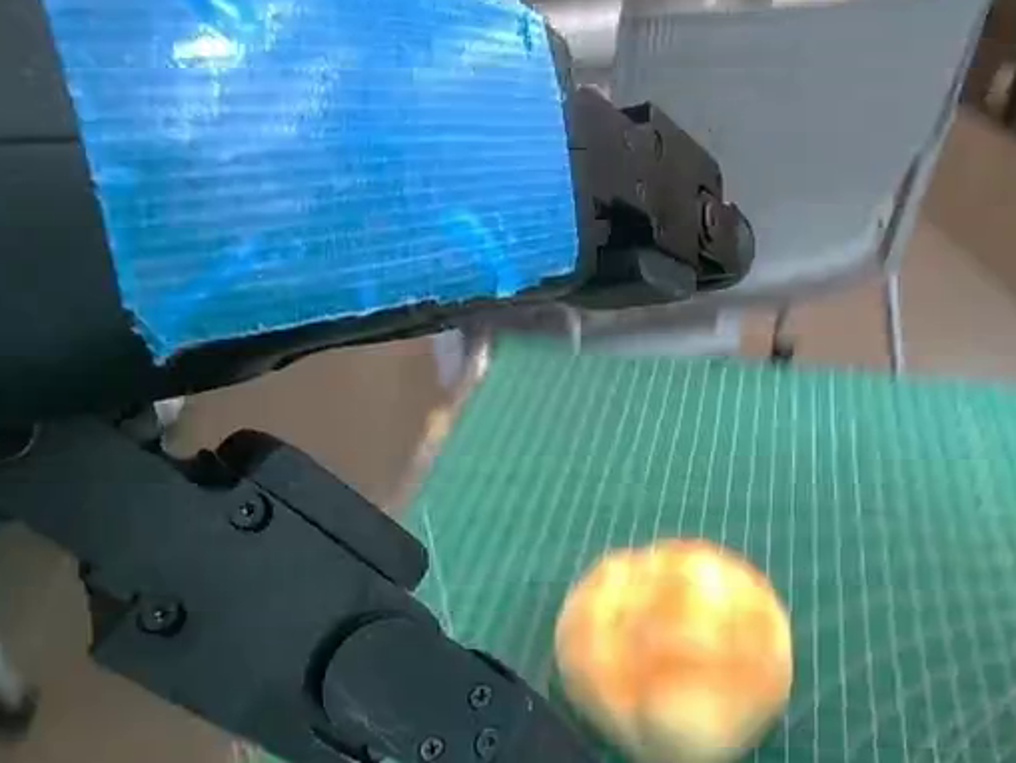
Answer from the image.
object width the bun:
8.4 centimeters
